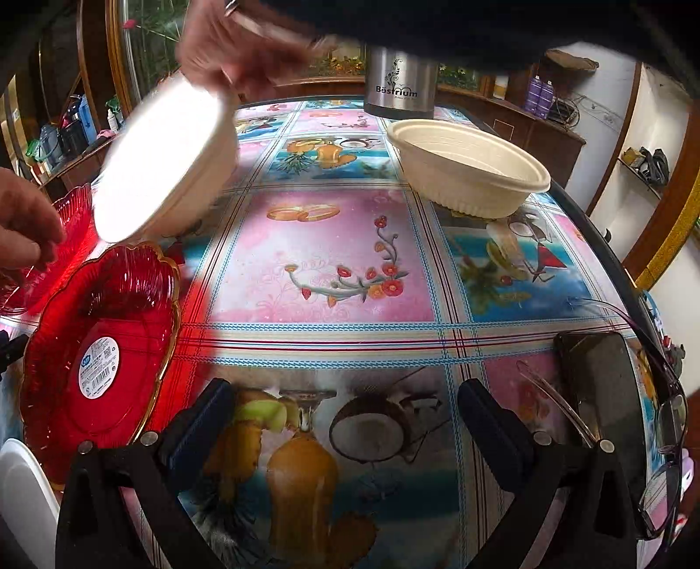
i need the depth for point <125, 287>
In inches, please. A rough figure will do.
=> Around 6 in.
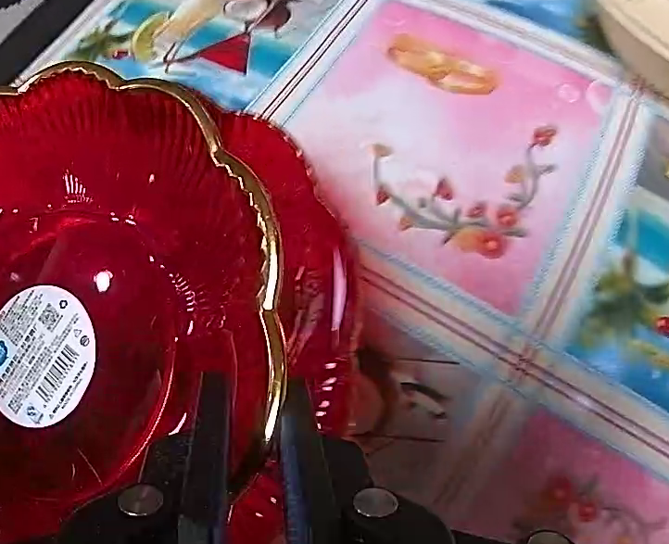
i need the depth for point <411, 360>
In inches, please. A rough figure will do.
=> Around 8 in.
